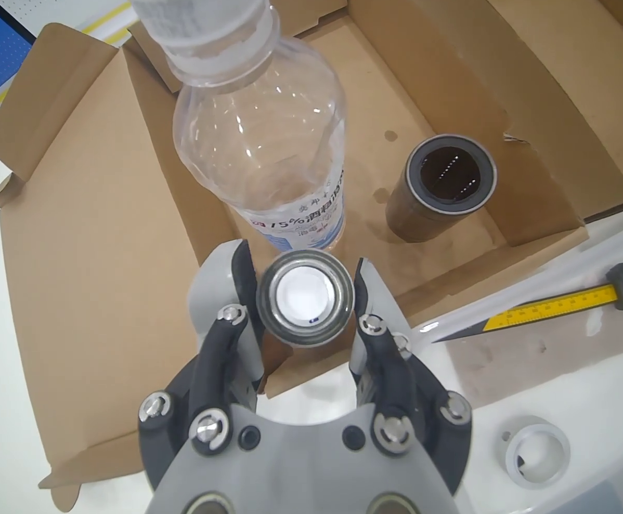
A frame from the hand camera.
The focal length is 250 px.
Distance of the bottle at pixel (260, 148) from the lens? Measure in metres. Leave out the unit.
0.078
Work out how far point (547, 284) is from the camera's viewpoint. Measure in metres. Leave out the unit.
0.116
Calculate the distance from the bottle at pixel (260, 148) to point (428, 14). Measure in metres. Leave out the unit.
0.194
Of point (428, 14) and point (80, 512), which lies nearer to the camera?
point (428, 14)
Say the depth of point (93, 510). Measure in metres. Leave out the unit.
0.197
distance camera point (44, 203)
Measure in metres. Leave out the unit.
0.232
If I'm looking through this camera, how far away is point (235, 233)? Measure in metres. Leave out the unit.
0.224
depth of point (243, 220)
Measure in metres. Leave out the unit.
0.228
